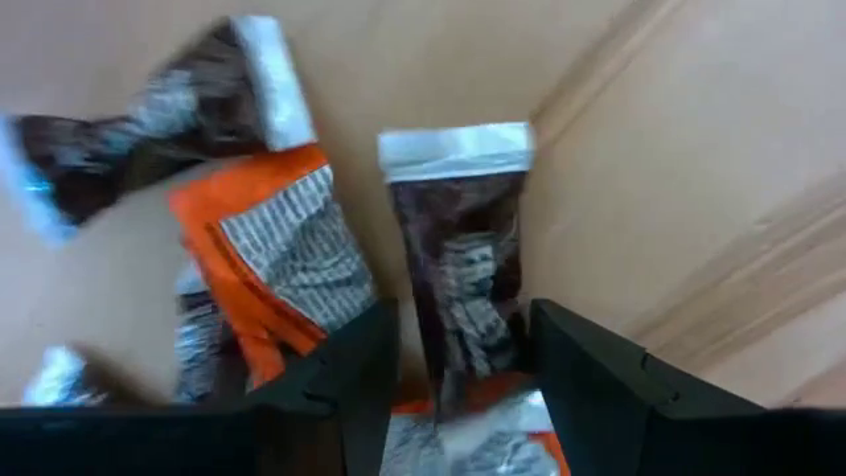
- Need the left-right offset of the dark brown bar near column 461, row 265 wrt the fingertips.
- left by 0.1 inches
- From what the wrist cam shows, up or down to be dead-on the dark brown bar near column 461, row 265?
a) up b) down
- a
